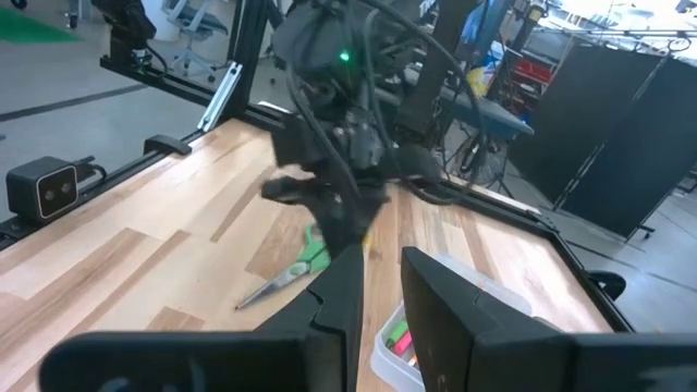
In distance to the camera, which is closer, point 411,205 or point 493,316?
point 493,316

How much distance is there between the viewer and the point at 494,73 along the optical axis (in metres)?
1.468

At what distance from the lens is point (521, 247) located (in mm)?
682

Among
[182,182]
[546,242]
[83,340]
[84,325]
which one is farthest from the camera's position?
[546,242]

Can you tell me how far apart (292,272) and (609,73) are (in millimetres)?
4495

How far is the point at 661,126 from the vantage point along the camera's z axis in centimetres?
335.5

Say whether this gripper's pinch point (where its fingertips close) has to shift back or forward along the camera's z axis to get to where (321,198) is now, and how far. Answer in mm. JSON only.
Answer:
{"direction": "forward", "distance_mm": 232}

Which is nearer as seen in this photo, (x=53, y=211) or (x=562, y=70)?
(x=53, y=211)

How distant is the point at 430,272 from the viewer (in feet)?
0.279

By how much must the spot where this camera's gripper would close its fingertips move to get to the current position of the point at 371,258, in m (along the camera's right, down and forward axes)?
(0.019, 0.063, 0.371)

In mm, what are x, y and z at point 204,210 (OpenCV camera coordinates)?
(-182, 15, 440)

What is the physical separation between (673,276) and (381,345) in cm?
456.4

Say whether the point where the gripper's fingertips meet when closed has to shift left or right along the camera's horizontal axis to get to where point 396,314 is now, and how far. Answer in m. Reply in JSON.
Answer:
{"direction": "right", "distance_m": 0.036}

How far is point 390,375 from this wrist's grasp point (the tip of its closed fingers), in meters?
0.246

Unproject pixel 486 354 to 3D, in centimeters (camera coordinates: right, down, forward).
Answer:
(2.1, 2.4, 5.4)

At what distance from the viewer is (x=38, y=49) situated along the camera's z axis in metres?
2.938

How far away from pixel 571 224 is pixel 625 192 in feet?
2.015

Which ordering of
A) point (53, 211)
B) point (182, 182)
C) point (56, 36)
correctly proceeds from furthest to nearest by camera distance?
point (56, 36)
point (182, 182)
point (53, 211)

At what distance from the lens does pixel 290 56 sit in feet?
0.943

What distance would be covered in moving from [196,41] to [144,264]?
153.85 inches

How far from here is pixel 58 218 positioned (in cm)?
35.0

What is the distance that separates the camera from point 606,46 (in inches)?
147.87

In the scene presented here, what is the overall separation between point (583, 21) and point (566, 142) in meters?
1.543

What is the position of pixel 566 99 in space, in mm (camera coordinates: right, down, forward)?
(2554, -1170, 4133)

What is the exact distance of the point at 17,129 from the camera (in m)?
1.955

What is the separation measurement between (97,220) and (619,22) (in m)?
5.364

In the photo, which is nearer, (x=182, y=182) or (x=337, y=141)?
(x=337, y=141)
